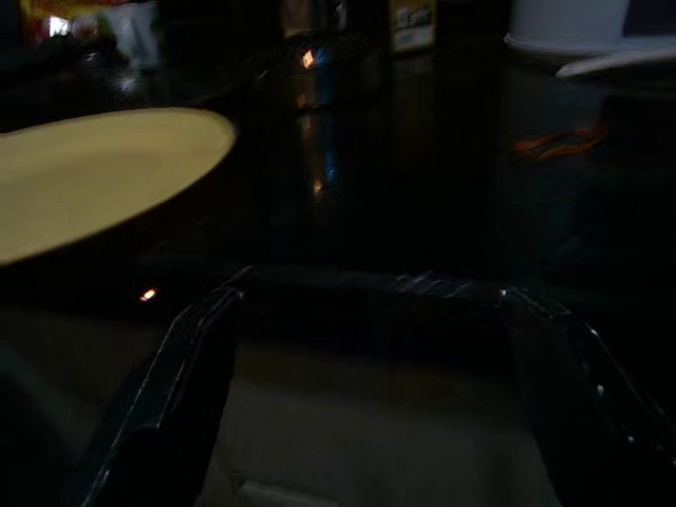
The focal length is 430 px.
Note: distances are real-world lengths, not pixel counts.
The Euclidean distance from pixel (577, 76) to pixel (525, 390) measures 38.0 cm.
Relative to the camera, pixel (342, 396) sits at a depth of 24.7 cm.
The camera is separated from pixel (525, 390) by 9.4 cm.
The camera sees pixel (577, 76) at a depth of 37.9 cm.
Checking pixel (185, 176) against pixel (190, 127), the farther from the camera turns out to be pixel (190, 127).
Seen from the camera, pixel (564, 361) lies at a depth of 7.8 cm.
